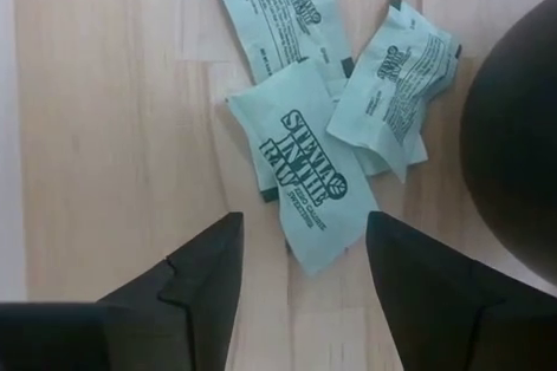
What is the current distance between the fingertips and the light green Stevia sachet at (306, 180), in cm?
1.9 cm
